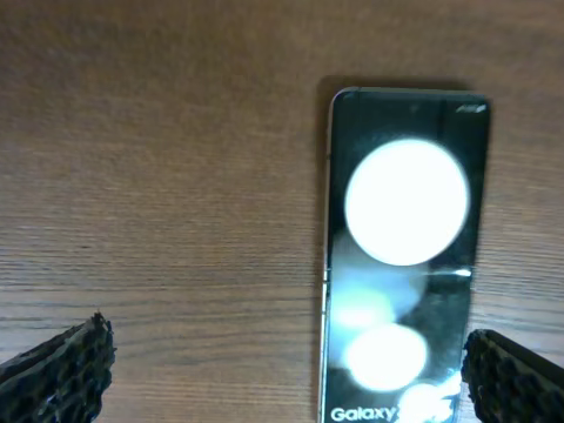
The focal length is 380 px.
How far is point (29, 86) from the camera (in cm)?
15.1
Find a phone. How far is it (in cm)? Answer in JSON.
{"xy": [407, 134], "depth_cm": 16.3}
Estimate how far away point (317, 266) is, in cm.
17.7
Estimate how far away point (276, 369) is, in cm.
18.3
